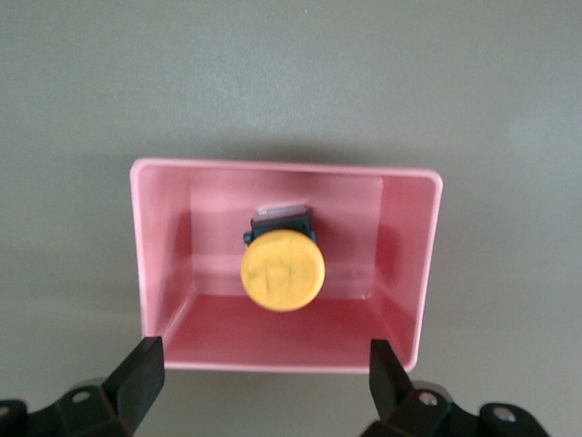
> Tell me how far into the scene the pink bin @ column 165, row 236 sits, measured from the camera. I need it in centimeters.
19.0 centimeters.
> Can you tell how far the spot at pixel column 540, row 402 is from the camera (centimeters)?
27.7 centimeters.
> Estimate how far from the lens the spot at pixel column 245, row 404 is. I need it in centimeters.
26.9 centimeters.
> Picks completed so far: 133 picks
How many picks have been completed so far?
So far, 133 picks have been completed.
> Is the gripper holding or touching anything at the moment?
No, the gripper's jaws are open and don't appear to be holding anything.
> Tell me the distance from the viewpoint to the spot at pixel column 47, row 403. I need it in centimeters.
26.3 centimeters.
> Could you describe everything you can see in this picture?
A pink rectangular bin sits on a plain grey surface, seen from above. Inside it is an object with a round yellow top and a dark part behind it. Two black gripper jaws reach in from the bottom corners of the view.
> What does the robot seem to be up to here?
It seems to be positioned over a container, perhaps about to pick something out of it or having just dropped something in.
